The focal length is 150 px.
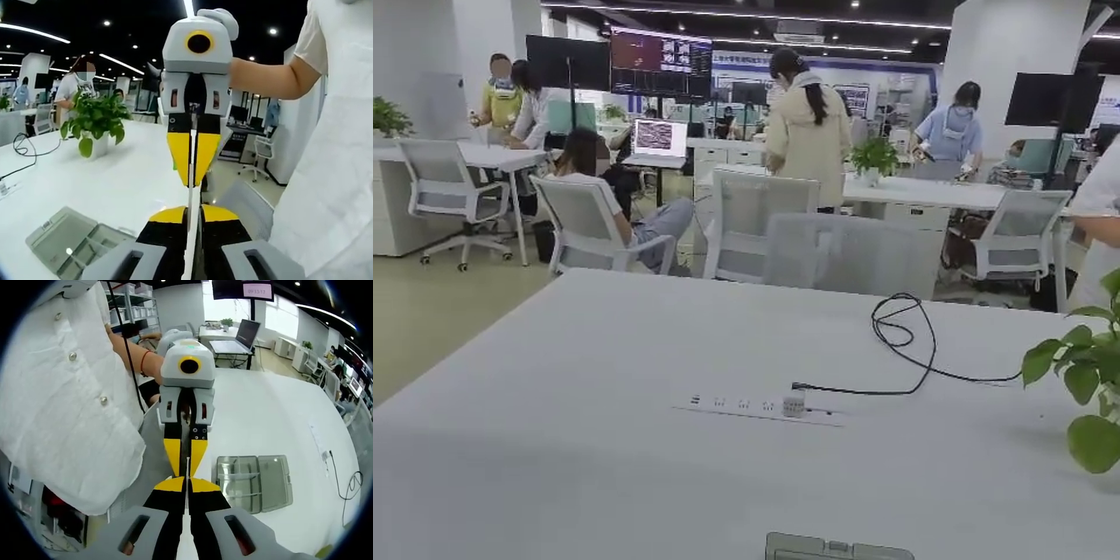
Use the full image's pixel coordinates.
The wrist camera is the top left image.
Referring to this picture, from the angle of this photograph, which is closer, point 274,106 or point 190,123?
point 190,123

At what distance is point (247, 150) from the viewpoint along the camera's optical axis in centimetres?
286.5

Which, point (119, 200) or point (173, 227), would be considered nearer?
point (173, 227)

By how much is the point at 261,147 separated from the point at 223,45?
2.43 metres

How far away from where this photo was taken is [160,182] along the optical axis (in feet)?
1.73

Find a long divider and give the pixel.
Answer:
(190, 195)

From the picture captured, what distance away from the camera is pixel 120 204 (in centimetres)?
36.7

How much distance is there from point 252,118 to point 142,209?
350.9 cm

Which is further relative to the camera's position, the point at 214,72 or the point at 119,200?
the point at 119,200

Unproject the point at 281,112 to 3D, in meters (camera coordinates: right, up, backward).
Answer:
(1.721, 0.499, -2.295)

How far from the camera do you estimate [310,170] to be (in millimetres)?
126

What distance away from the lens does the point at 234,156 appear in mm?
2971

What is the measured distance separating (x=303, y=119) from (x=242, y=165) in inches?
60.19

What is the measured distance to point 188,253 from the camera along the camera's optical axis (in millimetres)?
247

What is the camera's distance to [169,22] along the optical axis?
107.86 inches

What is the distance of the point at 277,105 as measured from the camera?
2361 mm

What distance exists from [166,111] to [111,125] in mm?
559

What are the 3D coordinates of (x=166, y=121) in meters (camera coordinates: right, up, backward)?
(-0.020, 0.019, -0.147)
